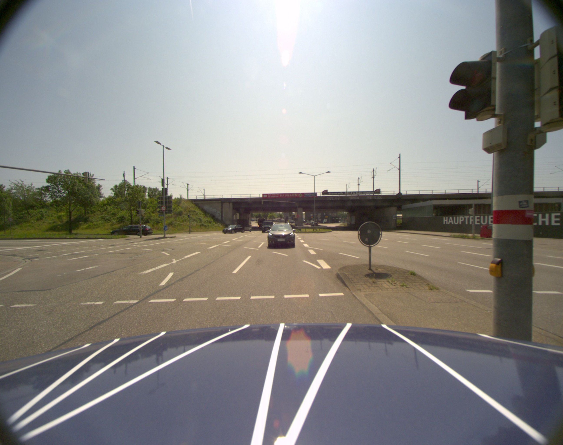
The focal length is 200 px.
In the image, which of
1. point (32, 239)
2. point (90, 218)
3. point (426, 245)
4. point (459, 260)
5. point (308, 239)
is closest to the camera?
point (459, 260)

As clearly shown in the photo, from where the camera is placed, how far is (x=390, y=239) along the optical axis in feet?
63.7

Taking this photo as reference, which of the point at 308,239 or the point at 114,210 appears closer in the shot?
the point at 308,239

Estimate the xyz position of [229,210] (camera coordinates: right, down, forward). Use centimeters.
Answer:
(-1215, -334, 4536)

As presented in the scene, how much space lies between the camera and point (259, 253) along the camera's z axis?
1098 cm

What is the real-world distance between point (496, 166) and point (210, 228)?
39.6 meters

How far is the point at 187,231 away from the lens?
1355 inches

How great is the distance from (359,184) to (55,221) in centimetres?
7445

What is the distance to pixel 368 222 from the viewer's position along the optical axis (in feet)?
173

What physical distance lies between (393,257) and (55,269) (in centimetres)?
1467

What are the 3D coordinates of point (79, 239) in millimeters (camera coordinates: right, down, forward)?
(-22171, 1564, 21555)

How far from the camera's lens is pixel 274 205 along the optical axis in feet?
151

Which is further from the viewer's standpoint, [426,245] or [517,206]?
[517,206]

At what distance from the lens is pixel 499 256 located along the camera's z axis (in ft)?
6.78

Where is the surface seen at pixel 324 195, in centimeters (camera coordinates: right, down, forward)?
(892, -617, 4236)

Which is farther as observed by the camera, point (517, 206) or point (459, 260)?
point (517, 206)

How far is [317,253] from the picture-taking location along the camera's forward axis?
34.3 feet

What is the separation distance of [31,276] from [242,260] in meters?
7.64

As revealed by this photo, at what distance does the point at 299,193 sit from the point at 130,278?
3846cm

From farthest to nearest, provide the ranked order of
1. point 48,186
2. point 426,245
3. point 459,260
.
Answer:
point 48,186
point 426,245
point 459,260

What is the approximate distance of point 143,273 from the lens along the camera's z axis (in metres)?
7.21

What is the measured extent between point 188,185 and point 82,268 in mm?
65979

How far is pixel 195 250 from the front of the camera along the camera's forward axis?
12.6 metres
